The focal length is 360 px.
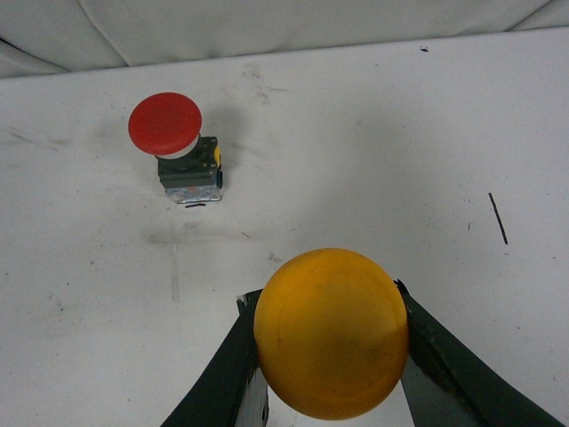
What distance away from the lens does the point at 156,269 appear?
231mm

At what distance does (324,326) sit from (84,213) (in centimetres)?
22.6

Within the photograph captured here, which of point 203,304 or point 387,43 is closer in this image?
point 203,304

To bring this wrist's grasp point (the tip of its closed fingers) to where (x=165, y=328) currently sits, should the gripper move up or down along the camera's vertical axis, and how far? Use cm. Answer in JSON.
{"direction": "down", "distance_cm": 4.6}

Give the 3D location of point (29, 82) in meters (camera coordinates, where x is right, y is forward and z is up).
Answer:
(-0.212, 0.291, 0.113)

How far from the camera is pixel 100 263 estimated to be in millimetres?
233

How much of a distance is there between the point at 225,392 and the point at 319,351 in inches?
0.94

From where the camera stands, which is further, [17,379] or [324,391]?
[17,379]

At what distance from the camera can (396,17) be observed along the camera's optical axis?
26.7 centimetres

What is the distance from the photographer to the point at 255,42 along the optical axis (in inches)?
10.88

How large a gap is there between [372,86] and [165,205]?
184 millimetres

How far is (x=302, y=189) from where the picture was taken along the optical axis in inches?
9.86

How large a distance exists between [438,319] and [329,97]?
0.18 m

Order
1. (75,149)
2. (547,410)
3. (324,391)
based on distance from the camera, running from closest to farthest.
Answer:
(324,391), (547,410), (75,149)

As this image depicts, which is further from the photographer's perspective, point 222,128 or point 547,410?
point 222,128

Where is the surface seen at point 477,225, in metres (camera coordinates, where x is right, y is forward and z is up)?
(0.131, 0.239, -0.005)

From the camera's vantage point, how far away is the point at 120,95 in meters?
0.28

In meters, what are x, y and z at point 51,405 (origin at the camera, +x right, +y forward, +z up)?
(-0.136, 0.203, -0.108)

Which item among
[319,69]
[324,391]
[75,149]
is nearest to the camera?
[324,391]

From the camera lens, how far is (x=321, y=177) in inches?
9.99

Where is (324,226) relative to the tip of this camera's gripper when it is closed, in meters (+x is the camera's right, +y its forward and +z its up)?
(0.019, 0.139, 0.017)

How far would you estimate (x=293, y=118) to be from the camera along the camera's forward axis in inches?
10.72

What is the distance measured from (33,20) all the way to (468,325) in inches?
13.47

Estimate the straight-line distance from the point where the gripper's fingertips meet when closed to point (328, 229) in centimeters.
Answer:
14.1

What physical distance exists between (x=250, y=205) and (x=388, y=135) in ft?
0.38

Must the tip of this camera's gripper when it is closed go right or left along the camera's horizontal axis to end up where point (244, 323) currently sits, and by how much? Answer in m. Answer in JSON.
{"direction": "left", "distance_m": 0.018}

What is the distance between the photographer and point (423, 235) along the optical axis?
9.33 inches
